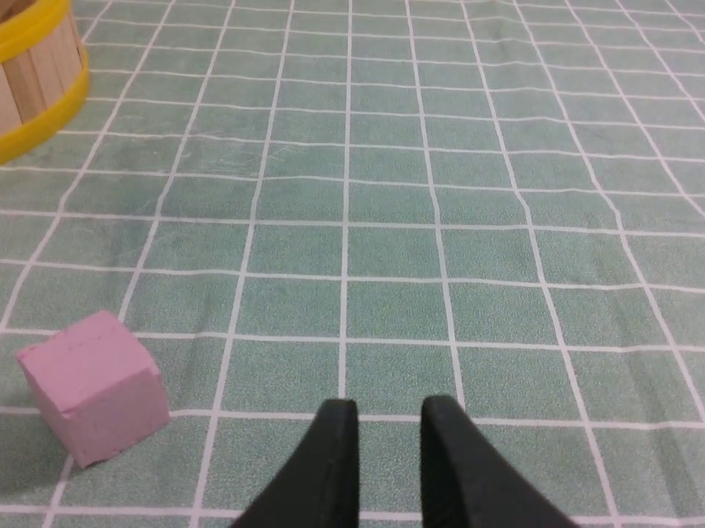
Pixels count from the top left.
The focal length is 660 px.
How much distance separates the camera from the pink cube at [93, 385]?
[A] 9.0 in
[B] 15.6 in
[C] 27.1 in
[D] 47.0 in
[A]
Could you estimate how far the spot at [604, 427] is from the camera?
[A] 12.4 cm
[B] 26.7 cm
[B]
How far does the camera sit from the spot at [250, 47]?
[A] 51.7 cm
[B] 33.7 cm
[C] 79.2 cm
[A]
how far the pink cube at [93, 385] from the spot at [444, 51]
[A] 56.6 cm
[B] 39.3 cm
[B]
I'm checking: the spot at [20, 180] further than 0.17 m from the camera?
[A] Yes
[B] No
[A]
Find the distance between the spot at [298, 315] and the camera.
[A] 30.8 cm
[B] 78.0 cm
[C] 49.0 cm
[A]
